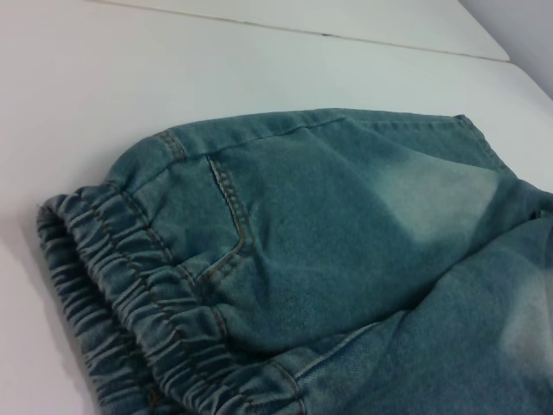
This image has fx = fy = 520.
[request] Is point [508, 170] in front of point [98, 159], as seen from the camera? (Y/N)
[reply] N.
[request] At what distance from the camera does point [441, 353] appear? (Unit: centimetres) Round it.
[reply] 32 cm.
[request] Need to know if point [123, 128] is further from the camera than point [314, 89]. (Y/N)
[reply] N.
